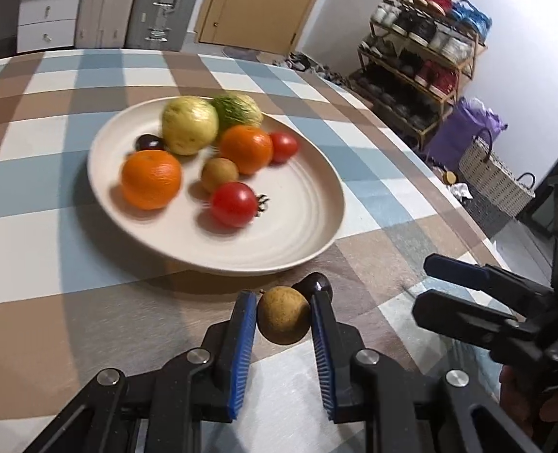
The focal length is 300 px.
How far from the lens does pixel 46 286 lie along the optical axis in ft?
0.46

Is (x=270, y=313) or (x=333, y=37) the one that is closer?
(x=270, y=313)

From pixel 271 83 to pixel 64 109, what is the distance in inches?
13.97

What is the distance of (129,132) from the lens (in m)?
0.24

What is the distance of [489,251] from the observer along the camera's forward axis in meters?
0.39

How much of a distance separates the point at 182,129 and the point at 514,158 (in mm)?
1991

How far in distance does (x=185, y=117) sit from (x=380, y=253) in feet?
0.71

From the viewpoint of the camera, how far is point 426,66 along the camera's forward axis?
1454 mm

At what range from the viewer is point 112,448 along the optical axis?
0.04 metres

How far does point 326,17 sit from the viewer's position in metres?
2.47

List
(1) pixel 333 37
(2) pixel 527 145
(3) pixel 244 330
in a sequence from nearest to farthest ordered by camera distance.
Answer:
(3) pixel 244 330 → (2) pixel 527 145 → (1) pixel 333 37

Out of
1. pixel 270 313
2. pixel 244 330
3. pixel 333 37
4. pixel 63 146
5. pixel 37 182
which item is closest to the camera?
pixel 244 330

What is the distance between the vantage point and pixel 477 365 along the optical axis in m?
0.22

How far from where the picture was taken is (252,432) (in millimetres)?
136

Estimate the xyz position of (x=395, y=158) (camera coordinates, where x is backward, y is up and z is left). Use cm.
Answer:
(-46.2, 11.3, -19.4)

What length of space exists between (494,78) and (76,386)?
2206mm

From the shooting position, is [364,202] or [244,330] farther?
[364,202]

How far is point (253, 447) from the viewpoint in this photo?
13.0cm

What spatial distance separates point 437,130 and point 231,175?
1815 millimetres

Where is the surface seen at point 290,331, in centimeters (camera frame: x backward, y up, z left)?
(-11.6, -4.3, -0.5)

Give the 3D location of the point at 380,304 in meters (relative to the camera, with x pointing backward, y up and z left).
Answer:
(-0.234, -0.066, -0.085)

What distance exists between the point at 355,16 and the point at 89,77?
8.881 ft

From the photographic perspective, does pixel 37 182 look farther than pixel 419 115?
No
